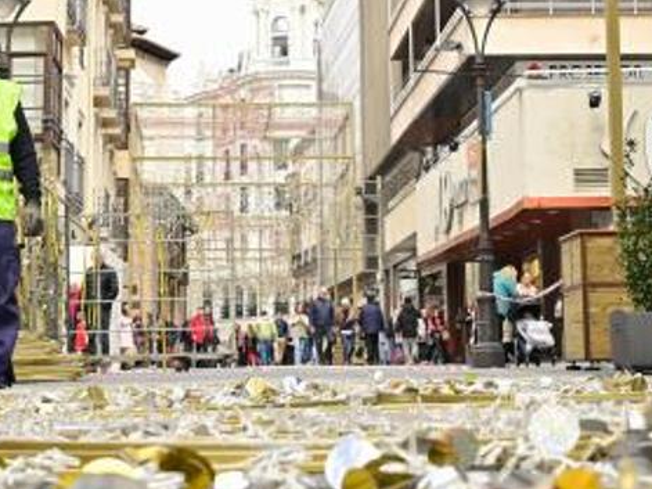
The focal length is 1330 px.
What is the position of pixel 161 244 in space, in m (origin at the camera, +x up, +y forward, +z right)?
(0.00, 21.08, -2.61)

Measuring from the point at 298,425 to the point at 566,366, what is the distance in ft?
41.6

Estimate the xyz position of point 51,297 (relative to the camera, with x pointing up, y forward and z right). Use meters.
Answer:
(-0.53, 13.51, -2.79)

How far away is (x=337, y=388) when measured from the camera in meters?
6.40

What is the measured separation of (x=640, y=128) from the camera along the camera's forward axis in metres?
23.4

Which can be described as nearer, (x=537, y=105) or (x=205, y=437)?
(x=205, y=437)

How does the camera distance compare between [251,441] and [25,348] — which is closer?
[251,441]

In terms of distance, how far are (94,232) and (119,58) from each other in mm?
30852

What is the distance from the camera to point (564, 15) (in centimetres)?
3065

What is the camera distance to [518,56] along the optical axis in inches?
1199

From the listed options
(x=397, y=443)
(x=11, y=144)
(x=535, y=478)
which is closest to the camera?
(x=535, y=478)

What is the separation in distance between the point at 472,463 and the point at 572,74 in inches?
947

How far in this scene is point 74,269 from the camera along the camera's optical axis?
33.3m

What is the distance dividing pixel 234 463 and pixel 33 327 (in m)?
10.0

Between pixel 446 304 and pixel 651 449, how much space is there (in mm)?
35657

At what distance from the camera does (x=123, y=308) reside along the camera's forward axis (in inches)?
800

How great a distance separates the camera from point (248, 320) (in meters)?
30.1

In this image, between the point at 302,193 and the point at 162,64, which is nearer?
the point at 302,193

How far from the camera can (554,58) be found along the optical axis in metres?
30.6

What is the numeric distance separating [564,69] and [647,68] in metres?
1.61

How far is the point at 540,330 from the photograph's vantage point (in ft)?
60.7

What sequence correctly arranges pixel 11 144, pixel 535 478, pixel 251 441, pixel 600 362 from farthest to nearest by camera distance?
1. pixel 600 362
2. pixel 11 144
3. pixel 251 441
4. pixel 535 478

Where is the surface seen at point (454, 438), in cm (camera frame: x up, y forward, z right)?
(-31, 222, 21)
